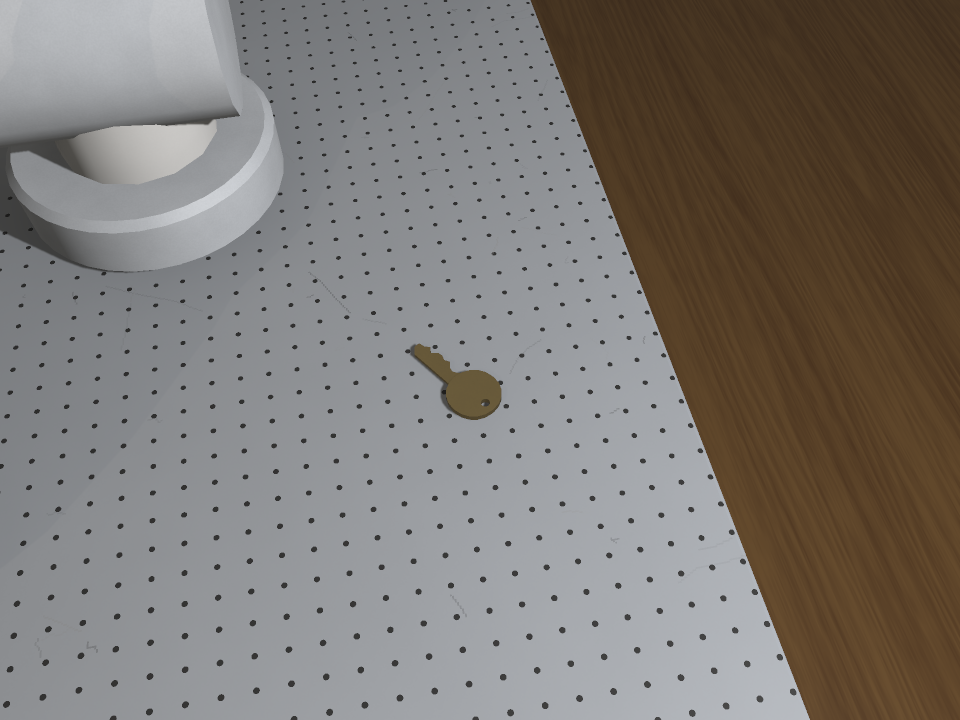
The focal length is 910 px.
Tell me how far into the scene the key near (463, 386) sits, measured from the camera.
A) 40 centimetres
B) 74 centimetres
A
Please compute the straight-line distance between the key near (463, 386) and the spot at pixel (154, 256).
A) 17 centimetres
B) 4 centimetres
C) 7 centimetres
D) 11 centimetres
A
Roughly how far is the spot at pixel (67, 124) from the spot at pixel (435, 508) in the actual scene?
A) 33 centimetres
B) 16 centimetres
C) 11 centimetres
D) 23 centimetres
D
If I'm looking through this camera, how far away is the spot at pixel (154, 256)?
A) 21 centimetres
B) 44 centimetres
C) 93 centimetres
B
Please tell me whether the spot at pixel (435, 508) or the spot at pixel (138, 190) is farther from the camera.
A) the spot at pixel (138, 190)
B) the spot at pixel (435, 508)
A
